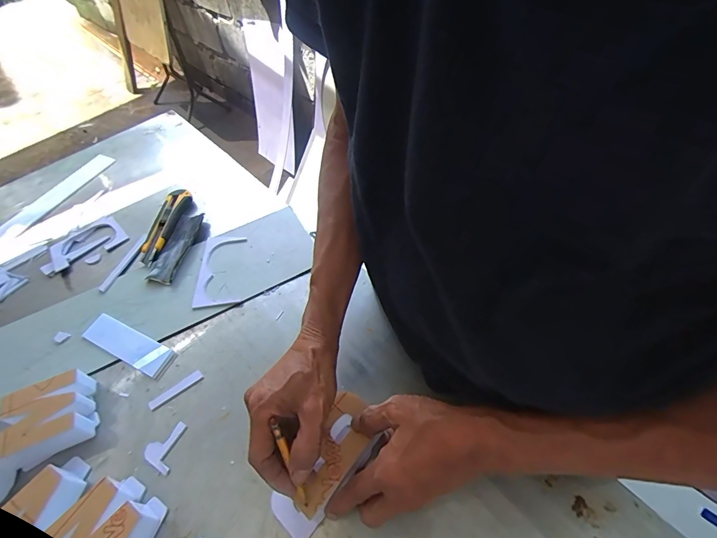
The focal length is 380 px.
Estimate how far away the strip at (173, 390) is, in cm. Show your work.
Endpoints: (149, 408), (201, 373)
Actual span ≈ 7.8 cm
Apparent span = √((201 - 149)² + (408 - 373)²) = 63 px
Distance = focal length × actual span / apparent span = 380 × 7.8 / 63 = 47.0 cm
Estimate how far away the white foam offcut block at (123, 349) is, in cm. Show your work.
Endpoints: (89, 325), (167, 367)
Actual span ≈ 11.8 cm
Apparent span = √((167 - 89)² + (367 - 325)²) = 89 px
Distance = focal length × actual span / apparent span = 380 × 11.8 / 89 = 50.4 cm
